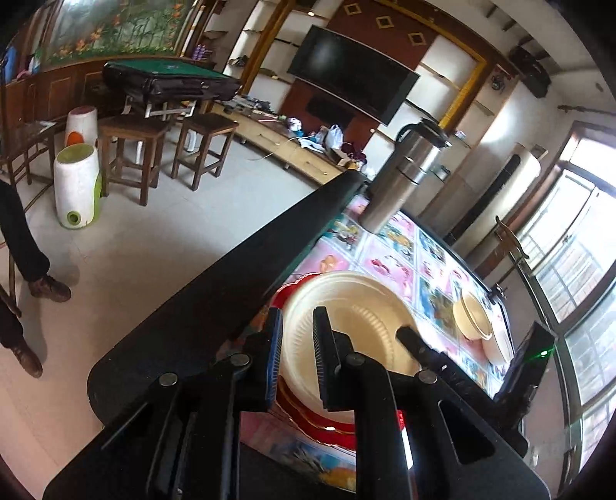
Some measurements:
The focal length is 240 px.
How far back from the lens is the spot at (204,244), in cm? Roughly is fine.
Its depth is about 124 centimeters.
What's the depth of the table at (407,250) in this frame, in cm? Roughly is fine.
It's 56 centimeters away.
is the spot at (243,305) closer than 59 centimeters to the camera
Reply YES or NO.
YES
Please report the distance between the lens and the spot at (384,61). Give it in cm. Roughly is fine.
163 centimeters.
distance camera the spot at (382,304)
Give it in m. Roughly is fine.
Approximately 0.23 meters.
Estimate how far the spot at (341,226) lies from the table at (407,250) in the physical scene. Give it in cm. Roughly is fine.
Around 22 centimeters, point to point.
